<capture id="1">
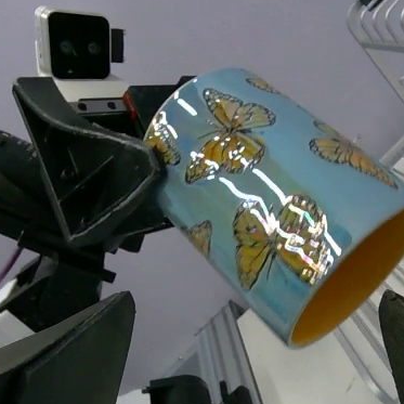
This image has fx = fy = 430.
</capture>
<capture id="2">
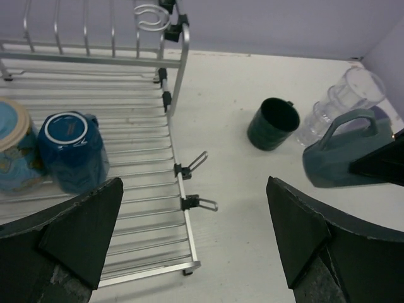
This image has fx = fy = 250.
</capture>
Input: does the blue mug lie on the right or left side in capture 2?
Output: left
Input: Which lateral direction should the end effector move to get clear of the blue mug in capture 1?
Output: left
